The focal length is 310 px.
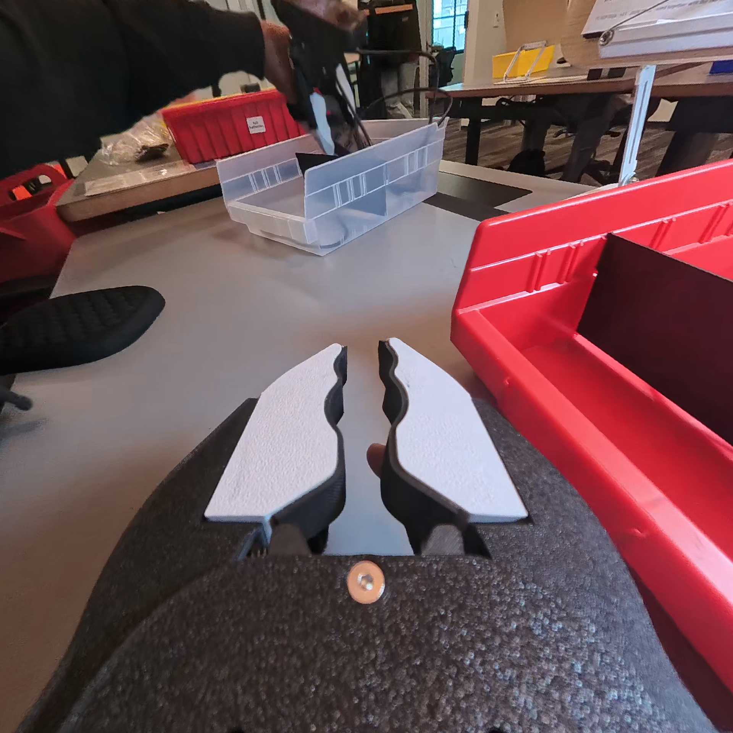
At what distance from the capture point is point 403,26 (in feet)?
8.795

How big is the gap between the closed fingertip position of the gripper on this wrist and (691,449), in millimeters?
189

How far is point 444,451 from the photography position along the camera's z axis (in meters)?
0.077

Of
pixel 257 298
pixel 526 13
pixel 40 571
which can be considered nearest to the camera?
pixel 40 571

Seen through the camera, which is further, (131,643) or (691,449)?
(691,449)

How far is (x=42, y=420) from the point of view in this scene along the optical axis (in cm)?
25.5

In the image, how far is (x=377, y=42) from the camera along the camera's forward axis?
8.727 feet

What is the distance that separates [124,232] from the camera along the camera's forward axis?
1.987ft

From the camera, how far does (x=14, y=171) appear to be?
0.990 ft

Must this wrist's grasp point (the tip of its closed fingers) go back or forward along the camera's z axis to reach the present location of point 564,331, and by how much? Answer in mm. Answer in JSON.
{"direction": "forward", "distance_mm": 89}

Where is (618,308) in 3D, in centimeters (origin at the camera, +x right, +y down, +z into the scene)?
(16.4, -3.8, 20.0)

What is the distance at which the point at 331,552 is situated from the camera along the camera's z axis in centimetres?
15.8

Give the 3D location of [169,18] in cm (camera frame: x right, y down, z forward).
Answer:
(-21.1, -37.3, 33.0)

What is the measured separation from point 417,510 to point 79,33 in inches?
19.35

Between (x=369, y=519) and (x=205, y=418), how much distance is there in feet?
0.484

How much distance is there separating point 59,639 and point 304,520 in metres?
0.180

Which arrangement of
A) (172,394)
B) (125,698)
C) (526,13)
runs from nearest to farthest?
(125,698) < (172,394) < (526,13)

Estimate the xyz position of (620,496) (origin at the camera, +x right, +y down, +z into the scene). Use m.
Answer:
(0.092, 0.047, 0.111)

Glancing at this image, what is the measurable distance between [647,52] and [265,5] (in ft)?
20.195

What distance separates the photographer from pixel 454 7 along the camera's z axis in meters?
4.241

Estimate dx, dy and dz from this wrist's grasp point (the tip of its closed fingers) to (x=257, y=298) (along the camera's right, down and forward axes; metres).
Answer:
(-0.124, -0.069, 0.209)

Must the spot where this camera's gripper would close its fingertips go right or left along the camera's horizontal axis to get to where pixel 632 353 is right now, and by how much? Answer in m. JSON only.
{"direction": "right", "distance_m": 0.173}

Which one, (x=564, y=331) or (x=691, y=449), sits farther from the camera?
(x=564, y=331)

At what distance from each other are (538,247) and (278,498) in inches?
7.80

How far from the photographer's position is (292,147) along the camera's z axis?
0.510 m

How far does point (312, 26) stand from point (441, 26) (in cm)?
604.6

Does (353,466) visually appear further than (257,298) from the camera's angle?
No
